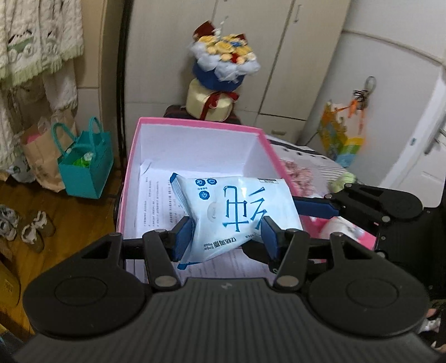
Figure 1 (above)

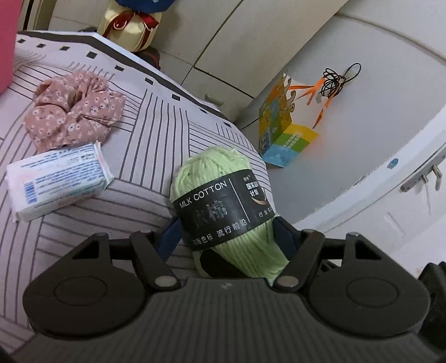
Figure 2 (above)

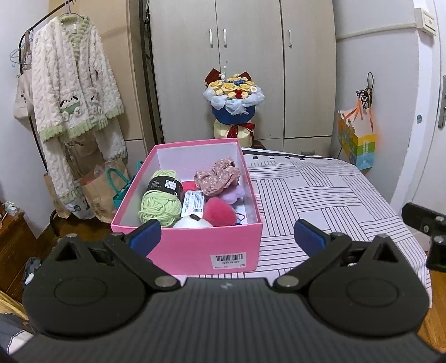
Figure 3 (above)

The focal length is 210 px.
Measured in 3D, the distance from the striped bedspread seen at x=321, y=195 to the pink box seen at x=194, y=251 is 13.4 inches.
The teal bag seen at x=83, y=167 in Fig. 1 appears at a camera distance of 28.2 inches.
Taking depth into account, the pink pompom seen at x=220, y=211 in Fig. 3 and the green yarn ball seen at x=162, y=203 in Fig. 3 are 4.1 inches apart.
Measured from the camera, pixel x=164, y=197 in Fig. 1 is 13.2 inches away.
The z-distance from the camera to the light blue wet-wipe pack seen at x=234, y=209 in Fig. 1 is 6.5 inches.
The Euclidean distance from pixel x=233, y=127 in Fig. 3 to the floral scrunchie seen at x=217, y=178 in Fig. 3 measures 24.1 inches.
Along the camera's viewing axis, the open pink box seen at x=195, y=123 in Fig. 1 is 12.8 inches out.
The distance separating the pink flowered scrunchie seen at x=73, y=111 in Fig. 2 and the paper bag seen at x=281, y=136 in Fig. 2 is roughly 21.3 inches.
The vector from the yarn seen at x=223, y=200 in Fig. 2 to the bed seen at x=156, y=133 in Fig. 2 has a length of 5.2 inches.
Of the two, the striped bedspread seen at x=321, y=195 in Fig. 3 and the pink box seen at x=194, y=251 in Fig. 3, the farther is the striped bedspread.
